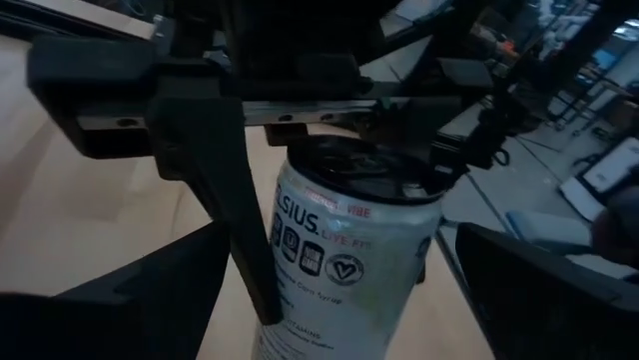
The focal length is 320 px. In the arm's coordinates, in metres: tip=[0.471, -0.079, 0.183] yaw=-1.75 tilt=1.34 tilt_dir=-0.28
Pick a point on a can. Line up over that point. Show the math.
Can: pixel (357, 204)
Spot straight below the gripper: (351, 239)
Gap right in the picture ~ -0.008 m
Gap up in the picture ~ -0.007 m (measured in the arm's xy plane; from this camera angle, the point appears above the landing spot)
Picture right, in the arm's axes = (cos(yaw), sin(yaw)) = (cos(-1.75), sin(-1.75)) = (-0.178, -0.984)
Picture up, in the arm's axes = (-sin(yaw), cos(yaw)) = (0.984, -0.178)
Move = gap right * picture right + gap up * picture up = -0.008 * (-0.178, -0.984) + (-0.007) * (0.984, -0.178) = (-0.005, 0.009) m
Target = tip + move = (0.471, -0.079) + (-0.005, 0.009) = (0.466, -0.070) m
Length of the move = sqrt((-0.005)**2 + 0.009**2) = 0.010 m
Already lined up (within 0.02 m)? 0.010 < 0.02, so yes
